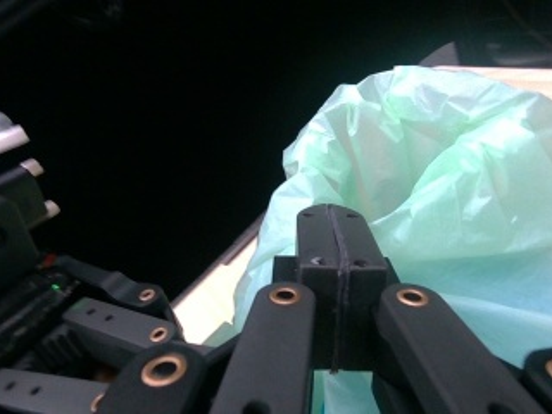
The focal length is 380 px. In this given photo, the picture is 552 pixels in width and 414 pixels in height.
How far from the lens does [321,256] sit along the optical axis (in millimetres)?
85

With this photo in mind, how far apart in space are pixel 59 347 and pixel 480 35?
5.486ft

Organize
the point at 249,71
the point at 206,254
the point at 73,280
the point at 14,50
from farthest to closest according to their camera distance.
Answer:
1. the point at 206,254
2. the point at 249,71
3. the point at 14,50
4. the point at 73,280

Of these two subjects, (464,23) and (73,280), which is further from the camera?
(464,23)

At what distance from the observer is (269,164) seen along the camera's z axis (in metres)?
1.172

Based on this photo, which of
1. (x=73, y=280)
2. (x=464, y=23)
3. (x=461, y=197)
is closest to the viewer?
(x=73, y=280)

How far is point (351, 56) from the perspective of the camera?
1.204 m

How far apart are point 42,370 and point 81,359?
12 mm

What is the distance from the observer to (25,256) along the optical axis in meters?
0.141

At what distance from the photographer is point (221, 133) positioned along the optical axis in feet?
3.457

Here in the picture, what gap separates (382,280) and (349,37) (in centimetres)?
124.5

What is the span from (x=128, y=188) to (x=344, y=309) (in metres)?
0.973

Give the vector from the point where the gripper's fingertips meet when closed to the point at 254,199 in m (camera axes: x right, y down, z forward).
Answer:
(-0.078, -0.031, 1.065)

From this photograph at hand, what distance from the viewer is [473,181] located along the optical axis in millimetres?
167

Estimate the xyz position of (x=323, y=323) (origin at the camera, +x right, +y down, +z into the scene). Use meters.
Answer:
(0.010, 0.025, 0.081)

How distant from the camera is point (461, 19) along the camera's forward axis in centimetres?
133.8

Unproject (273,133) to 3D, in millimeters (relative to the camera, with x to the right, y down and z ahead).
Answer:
(-6, -223, 1142)

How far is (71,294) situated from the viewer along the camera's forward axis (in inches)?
5.53

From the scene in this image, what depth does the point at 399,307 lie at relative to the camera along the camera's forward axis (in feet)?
0.220

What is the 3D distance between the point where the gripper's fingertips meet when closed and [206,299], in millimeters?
356

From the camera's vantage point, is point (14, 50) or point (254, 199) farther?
point (254, 199)

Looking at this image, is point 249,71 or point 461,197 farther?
point 249,71

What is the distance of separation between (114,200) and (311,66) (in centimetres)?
68.3

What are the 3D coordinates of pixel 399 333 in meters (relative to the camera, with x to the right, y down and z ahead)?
(0.021, 0.021, 0.062)

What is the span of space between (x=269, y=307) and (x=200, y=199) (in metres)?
1.035

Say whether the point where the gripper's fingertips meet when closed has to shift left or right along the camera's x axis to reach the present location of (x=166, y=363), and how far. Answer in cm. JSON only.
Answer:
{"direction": "left", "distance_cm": 3.0}

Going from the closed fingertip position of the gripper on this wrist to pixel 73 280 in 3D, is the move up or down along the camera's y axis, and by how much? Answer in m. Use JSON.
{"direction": "down", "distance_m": 0.022}
